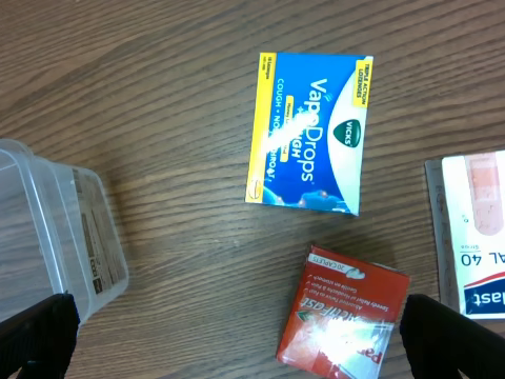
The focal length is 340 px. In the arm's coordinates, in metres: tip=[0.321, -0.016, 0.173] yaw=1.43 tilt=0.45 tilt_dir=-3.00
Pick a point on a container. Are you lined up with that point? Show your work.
Container: pixel (9, 236)
Spot straight below the gripper: (266, 233)
Offset right in the picture ≈ -0.235 m
Offset up in the picture ≈ -0.011 m
Picture right, in the arm's axes = (cos(yaw), sin(yaw)) = (cos(1.43), sin(1.43)) = (0.140, 0.990)
Picture up, in the arm's axes = (-sin(yaw), cos(yaw)) = (-0.990, 0.140)
Move = offset right × picture right + offset up × picture up = -0.235 × (0.140, 0.990) + (-0.011) × (-0.990, 0.140) = (-0.022, -0.234) m
Target = tip + move = (0.321, -0.016) + (-0.022, -0.234) = (0.299, -0.250) m
Length of the move = √((-0.022)² + (-0.234)²) = 0.235 m
Lined up (within 0.02 m)? 0.235 ≥ 0.02, so no
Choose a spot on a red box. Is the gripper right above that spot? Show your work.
Red box: pixel (350, 294)
Spot straight below the gripper: (266, 233)
Offset right in the picture ≈ 0.060 m
Offset up in the picture ≈ -0.037 m
Picture right, in the arm's axes = (cos(yaw), sin(yaw)) = (cos(1.43), sin(1.43)) = (0.140, 0.990)
Picture up, in the arm's axes = (-sin(yaw), cos(yaw)) = (-0.990, 0.140)
Move = offset right × picture right + offset up × picture up = 0.060 × (0.140, 0.990) + (-0.037) × (-0.990, 0.140) = (0.045, 0.054) m
Target = tip + move = (0.321, -0.016) + (0.045, 0.054) = (0.366, 0.038) m
Length of the move = √(0.045² + 0.054²) = 0.070 m
Lined up (within 0.02 m)? 0.070 ≥ 0.02, so no
